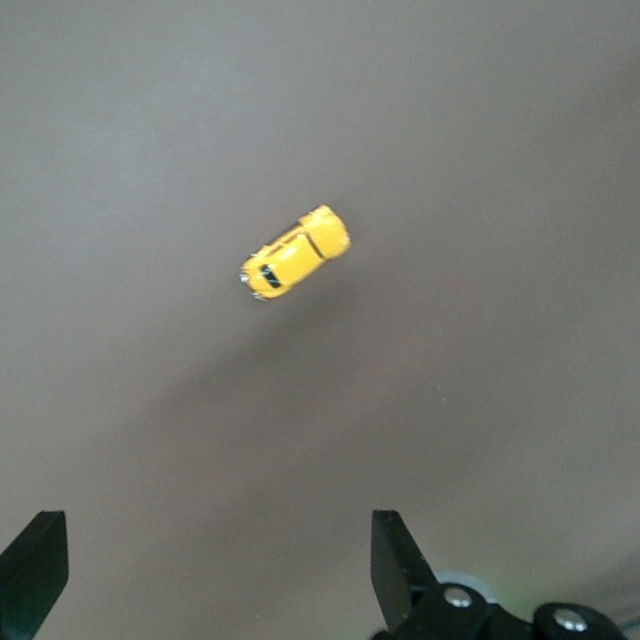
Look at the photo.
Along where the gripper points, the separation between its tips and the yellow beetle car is 323 millimeters.
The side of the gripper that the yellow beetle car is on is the right.
